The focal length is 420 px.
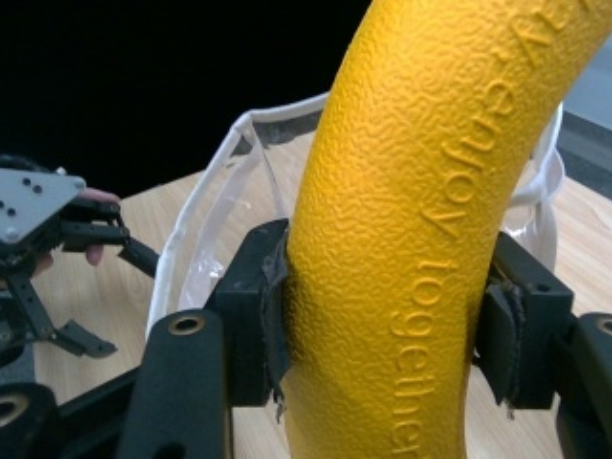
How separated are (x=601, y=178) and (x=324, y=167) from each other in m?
1.69

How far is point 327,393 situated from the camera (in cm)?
8.0

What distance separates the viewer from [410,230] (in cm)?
6.8

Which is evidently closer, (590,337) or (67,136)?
(590,337)

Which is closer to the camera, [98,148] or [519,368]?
[519,368]

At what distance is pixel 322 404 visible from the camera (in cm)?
8.2

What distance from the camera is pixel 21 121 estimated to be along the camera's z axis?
105.7 cm

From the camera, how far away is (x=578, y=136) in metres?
1.55

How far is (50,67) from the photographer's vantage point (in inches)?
39.89

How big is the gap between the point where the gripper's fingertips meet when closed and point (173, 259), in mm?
197

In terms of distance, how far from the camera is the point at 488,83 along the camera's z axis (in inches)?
2.39

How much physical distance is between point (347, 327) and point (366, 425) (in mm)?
20

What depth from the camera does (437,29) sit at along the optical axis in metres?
0.06

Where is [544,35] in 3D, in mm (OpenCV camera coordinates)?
(36, -29, 59)

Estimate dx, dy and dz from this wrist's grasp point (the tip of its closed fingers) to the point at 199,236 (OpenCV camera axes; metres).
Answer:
(-0.097, -0.003, 0.210)

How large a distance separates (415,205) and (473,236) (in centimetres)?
1.2

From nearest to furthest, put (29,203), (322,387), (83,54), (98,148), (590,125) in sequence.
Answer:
(322,387)
(29,203)
(83,54)
(98,148)
(590,125)

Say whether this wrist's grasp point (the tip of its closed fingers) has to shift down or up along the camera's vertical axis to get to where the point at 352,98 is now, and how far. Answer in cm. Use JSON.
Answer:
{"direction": "up", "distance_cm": 3.1}

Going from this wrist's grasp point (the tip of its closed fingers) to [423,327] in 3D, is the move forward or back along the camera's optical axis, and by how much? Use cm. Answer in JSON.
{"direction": "back", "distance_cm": 3.9}

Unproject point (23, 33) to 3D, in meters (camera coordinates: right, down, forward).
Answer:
(-0.610, -0.427, 0.949)

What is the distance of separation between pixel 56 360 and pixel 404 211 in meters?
0.41

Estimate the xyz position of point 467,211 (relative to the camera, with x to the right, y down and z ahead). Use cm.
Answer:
(2.7, -0.3, 6.7)

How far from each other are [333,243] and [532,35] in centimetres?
4.5

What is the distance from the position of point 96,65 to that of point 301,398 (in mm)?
1178

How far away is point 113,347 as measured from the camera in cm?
31.7

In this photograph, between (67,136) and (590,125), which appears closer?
(67,136)

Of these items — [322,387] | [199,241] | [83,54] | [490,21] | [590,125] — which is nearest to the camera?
[490,21]
